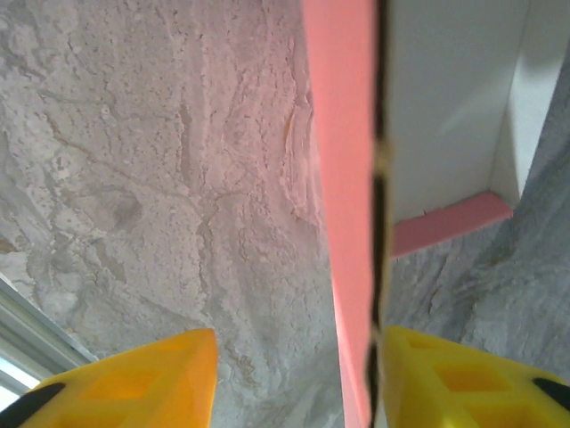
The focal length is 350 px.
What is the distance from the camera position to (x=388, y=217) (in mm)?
265

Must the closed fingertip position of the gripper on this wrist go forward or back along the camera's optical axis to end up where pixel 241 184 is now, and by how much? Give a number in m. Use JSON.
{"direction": "forward", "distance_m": 0.118}

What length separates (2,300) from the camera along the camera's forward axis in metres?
0.202

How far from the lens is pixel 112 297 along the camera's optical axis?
8.82 inches

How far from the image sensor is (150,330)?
0.250m

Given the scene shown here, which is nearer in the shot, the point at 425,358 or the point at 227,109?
the point at 425,358

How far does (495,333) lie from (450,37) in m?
0.381

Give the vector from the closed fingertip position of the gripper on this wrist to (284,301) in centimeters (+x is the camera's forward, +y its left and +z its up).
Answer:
(18.6, 0.5, -3.4)

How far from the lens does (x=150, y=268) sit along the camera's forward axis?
8.75 inches

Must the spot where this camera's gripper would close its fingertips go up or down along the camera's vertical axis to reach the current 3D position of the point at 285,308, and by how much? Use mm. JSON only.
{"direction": "down", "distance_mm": 41}

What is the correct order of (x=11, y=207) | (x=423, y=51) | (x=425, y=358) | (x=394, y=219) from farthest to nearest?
1. (x=394, y=219)
2. (x=423, y=51)
3. (x=11, y=207)
4. (x=425, y=358)

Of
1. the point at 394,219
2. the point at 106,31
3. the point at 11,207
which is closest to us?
the point at 106,31

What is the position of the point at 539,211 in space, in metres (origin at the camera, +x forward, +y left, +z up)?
(0.326, -0.236, 0.003)

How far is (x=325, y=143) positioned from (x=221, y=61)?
0.075 meters

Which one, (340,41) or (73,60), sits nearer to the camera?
(73,60)

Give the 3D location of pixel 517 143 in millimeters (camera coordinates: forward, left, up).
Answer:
(261, -172, 54)

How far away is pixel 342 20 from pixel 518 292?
0.373 m

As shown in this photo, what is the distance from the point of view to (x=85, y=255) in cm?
20.3

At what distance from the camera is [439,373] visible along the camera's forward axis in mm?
68

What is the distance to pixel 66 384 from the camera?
0.064 meters

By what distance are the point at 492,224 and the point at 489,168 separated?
0.065 m

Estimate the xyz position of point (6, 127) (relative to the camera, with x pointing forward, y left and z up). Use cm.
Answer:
(15.7, 12.9, 4.0)

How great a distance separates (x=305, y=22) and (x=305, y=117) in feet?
0.159

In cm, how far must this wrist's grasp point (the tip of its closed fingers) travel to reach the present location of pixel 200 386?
2.6

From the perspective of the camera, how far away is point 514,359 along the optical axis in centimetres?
50.3

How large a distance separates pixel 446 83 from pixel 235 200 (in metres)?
0.152

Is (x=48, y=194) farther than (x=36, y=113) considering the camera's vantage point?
Yes
